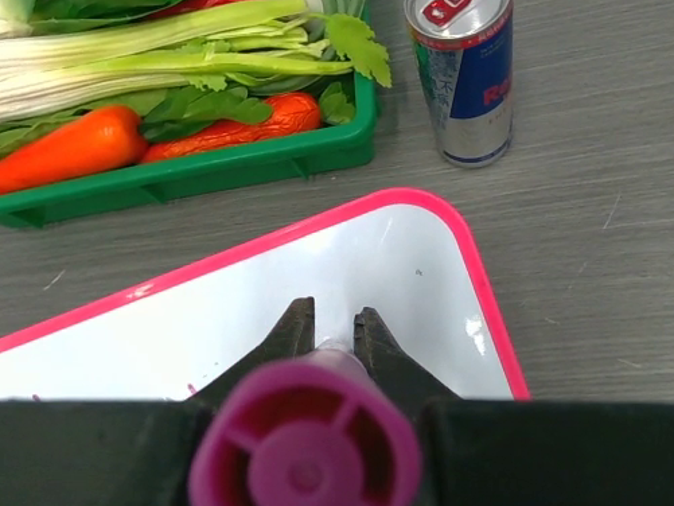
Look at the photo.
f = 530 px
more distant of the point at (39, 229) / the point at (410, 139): The point at (39, 229).
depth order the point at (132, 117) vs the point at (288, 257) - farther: The point at (132, 117).
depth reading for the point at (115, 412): 3.4 centimetres.
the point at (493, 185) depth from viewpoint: 35.7 centimetres.
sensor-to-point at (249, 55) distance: 36.2 centimetres.
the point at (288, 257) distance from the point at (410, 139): 22.1 centimetres.
